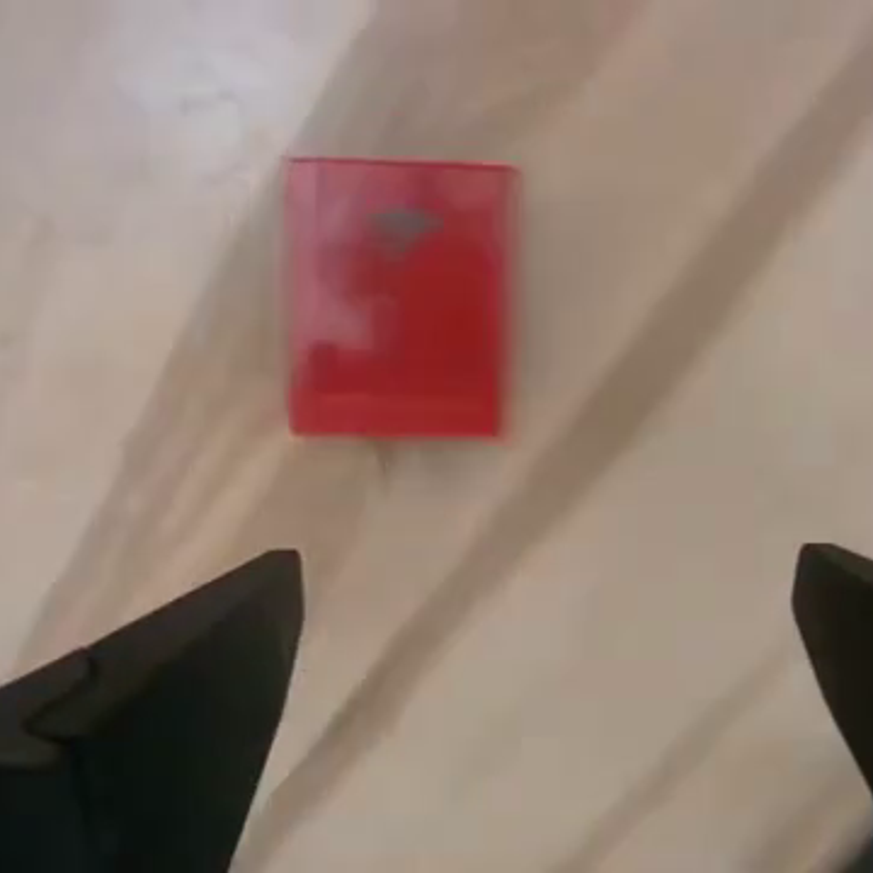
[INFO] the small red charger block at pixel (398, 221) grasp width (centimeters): 4.2
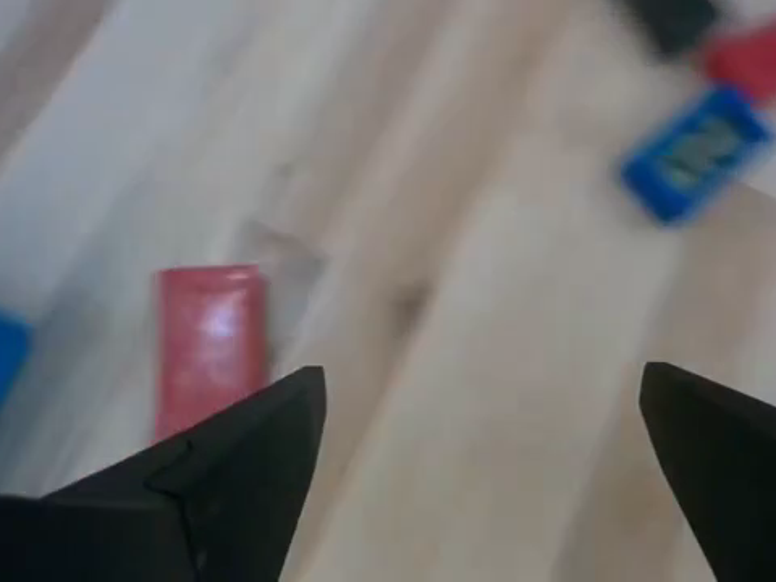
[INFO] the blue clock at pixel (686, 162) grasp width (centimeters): 3.6
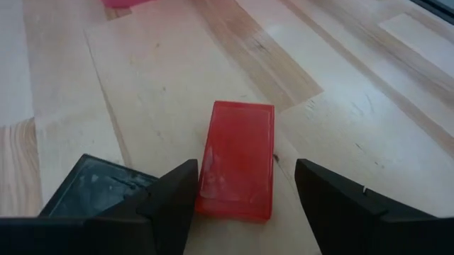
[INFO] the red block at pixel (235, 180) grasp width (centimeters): 2.9
